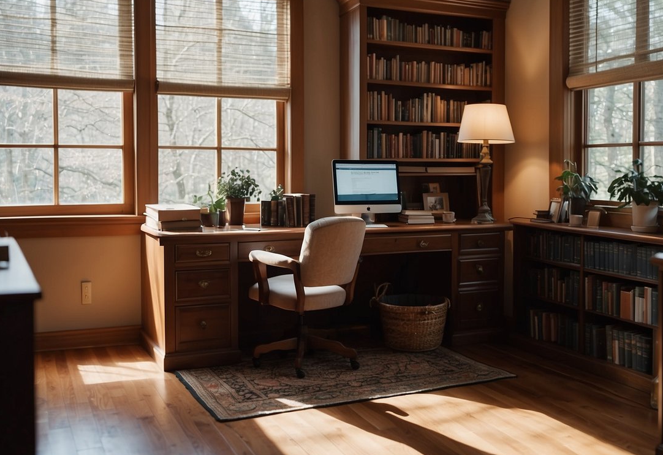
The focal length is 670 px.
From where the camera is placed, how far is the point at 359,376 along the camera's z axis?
3679 mm

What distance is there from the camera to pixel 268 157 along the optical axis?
4.58 metres

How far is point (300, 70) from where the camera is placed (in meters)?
4.53

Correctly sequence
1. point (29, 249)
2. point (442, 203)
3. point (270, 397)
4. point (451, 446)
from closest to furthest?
point (451, 446) < point (270, 397) < point (29, 249) < point (442, 203)

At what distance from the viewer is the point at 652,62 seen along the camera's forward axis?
12.2ft

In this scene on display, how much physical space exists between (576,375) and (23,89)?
11.8 feet

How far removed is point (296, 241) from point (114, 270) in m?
1.20

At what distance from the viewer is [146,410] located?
3148 mm

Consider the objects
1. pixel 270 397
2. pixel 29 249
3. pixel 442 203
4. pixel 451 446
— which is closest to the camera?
pixel 451 446

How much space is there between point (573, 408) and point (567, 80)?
2.09 metres

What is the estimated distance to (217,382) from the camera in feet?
11.7

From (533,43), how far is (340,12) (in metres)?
1.33

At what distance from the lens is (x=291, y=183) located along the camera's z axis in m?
4.56

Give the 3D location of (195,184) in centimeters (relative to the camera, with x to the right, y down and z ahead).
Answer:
(-89, -28, 440)

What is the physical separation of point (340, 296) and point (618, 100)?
6.67 ft

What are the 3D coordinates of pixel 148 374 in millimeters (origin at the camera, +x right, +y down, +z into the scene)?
(-1004, 805, 3700)

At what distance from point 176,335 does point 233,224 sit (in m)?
0.81

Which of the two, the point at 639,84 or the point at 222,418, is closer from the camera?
the point at 222,418

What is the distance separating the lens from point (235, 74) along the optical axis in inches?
173

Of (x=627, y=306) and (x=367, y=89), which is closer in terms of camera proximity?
(x=627, y=306)

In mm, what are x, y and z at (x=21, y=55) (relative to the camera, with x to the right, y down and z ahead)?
(-1811, -1005, 3899)

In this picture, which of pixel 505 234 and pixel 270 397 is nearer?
pixel 270 397

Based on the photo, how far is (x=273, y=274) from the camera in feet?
14.8
